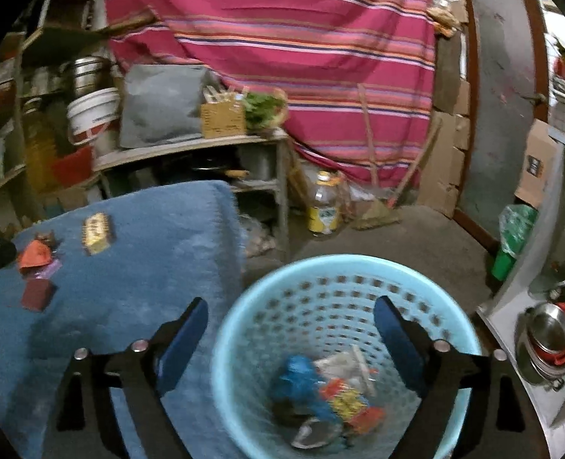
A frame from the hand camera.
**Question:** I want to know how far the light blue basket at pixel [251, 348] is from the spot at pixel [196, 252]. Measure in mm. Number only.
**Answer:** 142

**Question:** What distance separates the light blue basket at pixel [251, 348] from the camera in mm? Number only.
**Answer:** 217

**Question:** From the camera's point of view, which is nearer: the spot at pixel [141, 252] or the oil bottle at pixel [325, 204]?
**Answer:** spot at pixel [141, 252]

